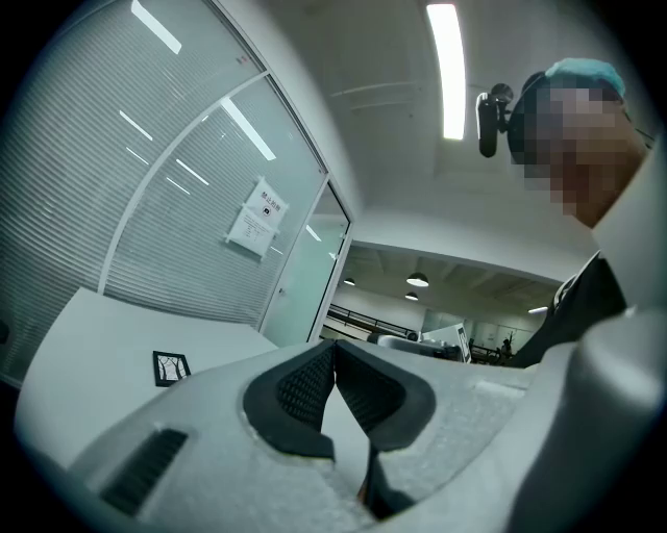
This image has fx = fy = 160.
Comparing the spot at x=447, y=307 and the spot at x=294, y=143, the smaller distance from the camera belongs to the spot at x=294, y=143.
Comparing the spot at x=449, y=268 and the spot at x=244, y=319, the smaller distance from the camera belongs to the spot at x=244, y=319.
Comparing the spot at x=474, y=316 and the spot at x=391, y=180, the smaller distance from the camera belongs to the spot at x=391, y=180.
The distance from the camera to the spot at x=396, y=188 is 2.5m.
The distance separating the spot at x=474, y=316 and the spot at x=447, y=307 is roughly 1.3m.
